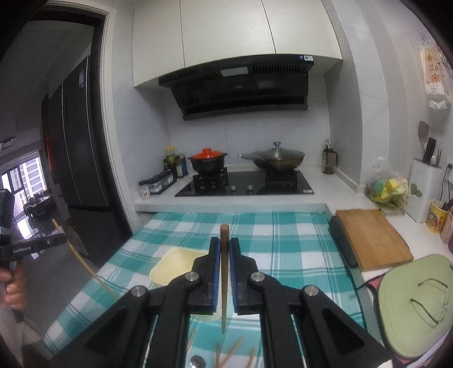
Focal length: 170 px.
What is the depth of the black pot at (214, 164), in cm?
102.5
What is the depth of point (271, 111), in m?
1.074
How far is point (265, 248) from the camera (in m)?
0.557
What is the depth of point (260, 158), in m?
0.796
